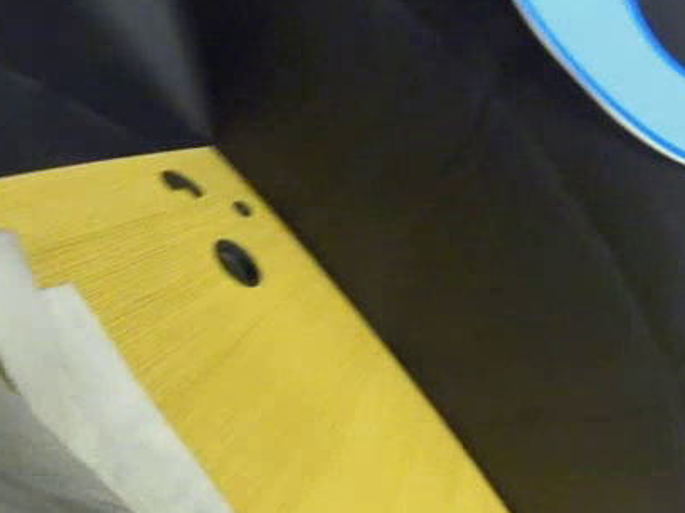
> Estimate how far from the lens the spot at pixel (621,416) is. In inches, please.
19.6 inches
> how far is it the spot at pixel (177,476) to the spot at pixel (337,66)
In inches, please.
16.3 inches
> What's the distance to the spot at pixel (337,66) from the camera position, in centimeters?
48.2 centimeters
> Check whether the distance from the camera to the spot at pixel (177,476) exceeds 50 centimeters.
no
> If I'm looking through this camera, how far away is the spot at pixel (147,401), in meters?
0.290 meters
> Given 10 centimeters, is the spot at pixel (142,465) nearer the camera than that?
no
